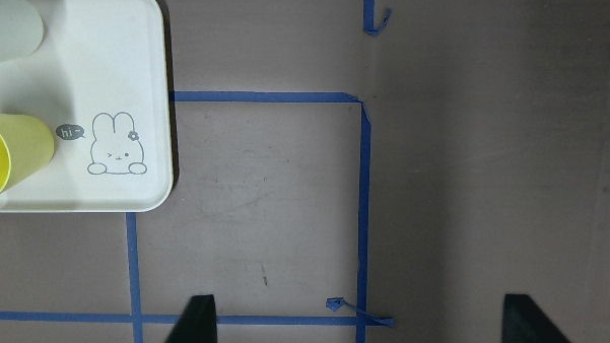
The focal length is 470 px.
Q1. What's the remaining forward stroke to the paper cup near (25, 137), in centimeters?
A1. Close to 26.2 cm.

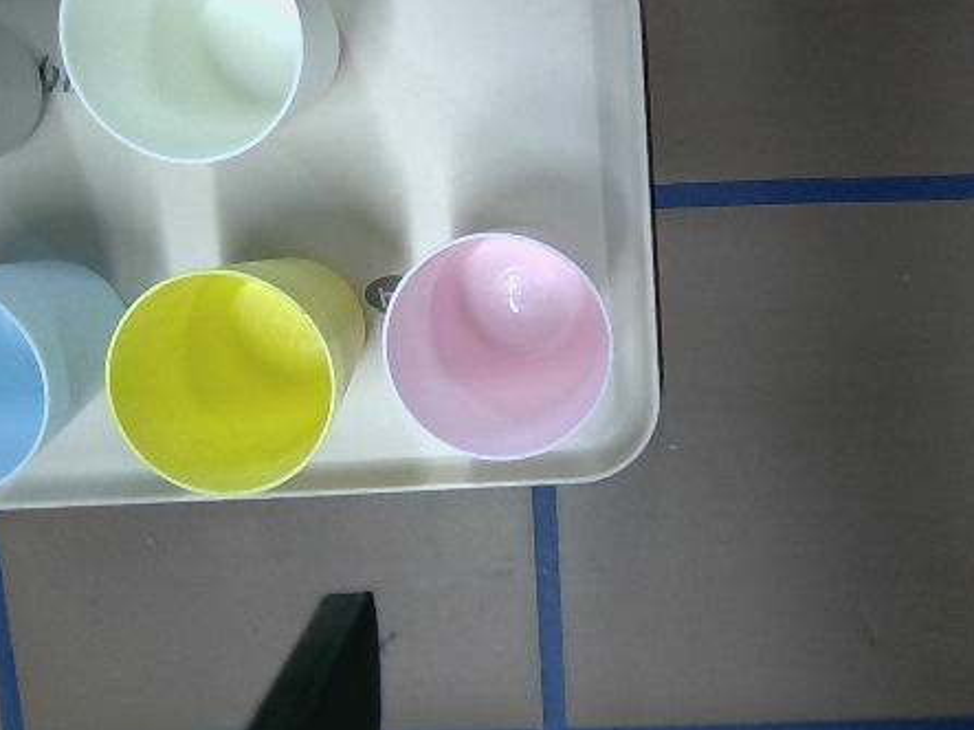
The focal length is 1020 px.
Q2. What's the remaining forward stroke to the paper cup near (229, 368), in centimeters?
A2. Close to 23.4 cm.

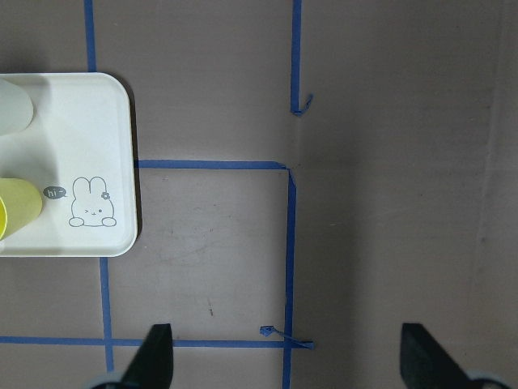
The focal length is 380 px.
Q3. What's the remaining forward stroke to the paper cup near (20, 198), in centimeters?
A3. Close to 26.1 cm.

